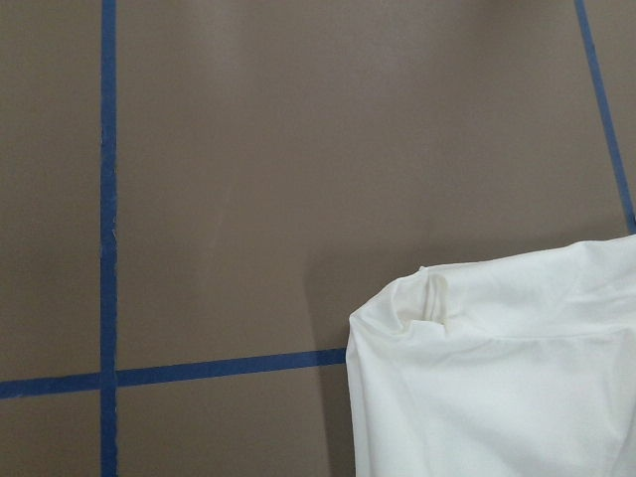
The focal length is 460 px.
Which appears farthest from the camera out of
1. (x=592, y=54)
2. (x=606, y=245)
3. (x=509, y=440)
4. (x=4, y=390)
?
(x=592, y=54)

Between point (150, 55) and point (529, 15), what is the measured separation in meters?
0.316

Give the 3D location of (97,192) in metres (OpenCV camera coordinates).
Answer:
(-0.144, -0.032, 0.302)

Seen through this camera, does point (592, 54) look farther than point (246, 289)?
Yes

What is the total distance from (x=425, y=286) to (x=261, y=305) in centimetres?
11.1

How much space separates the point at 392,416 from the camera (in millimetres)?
291

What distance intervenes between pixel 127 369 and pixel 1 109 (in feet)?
0.619

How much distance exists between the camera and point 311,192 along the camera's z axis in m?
0.328

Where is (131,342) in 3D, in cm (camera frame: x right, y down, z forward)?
(-11.6, 6.3, 28.7)

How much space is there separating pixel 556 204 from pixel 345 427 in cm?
23.5

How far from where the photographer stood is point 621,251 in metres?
0.360

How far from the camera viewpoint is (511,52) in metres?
0.386

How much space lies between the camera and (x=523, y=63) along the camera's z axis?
1.265 feet

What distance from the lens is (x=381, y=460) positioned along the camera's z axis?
285 mm

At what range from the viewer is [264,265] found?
0.312m

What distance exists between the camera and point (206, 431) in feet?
0.932

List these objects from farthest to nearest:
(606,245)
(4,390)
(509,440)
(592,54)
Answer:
1. (592,54)
2. (606,245)
3. (509,440)
4. (4,390)

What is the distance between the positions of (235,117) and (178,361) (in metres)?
0.170

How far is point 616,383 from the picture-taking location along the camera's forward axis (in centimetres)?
33.8

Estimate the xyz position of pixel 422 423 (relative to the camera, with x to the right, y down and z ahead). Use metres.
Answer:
(0.067, 0.118, 0.297)

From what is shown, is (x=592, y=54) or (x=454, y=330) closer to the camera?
(x=454, y=330)

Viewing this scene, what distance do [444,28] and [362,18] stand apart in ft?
0.230

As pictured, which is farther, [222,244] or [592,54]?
[592,54]
